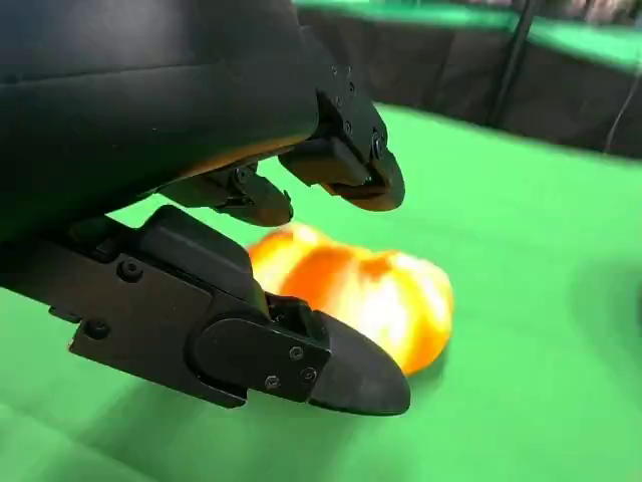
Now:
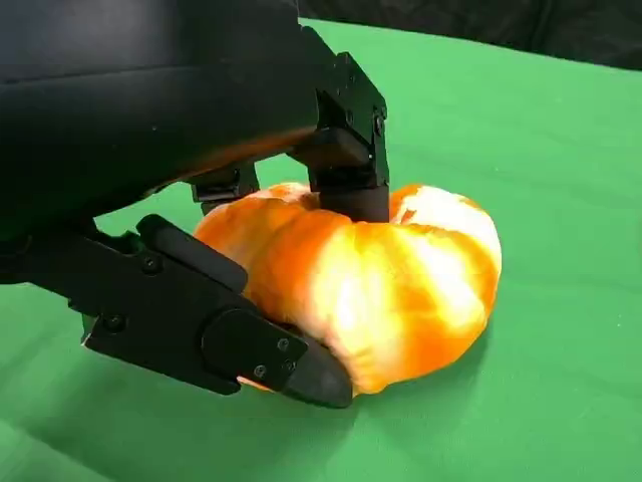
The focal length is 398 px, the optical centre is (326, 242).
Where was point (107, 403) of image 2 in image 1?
[135, 413]
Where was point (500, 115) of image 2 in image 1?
[460, 186]
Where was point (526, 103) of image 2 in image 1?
[482, 177]
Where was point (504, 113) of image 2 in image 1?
[463, 185]
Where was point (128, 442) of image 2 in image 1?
[155, 444]
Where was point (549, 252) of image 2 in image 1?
[497, 301]
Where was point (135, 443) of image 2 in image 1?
[161, 445]
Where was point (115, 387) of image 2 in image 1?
[141, 400]
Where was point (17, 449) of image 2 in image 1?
[59, 449]
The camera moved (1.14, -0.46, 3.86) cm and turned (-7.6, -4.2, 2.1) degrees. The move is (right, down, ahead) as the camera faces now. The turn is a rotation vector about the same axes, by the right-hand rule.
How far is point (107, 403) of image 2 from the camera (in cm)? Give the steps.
Match in image 1: (135, 413)
Lens distortion: small
Corrected for the turn = (135, 413) rotated by (7.6, 4.2, -2.1) degrees = (182, 355)
Disparity in x = 182 - 107 = 75 px
Pixels from centre = 182 - 326 = -144 px
Depth = (focal length * move right - pixels from centre * move ahead) / disparity = (398 * 1.14 - (-144) * 3.86) / 75 = (453.72 - (-555.84)) / 75 = 1009.56 / 75 = 13.5 cm
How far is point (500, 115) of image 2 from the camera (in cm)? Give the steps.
Match in image 1: (460, 186)
Lens distortion: small
Corrected for the turn = (460, 186) rotated by (7.6, 4.2, -2.1) degrees = (495, 123)
Disparity in y = 123 - 115 = 8 px, too small to triangulate
Depth by eye ~ 30.9 cm
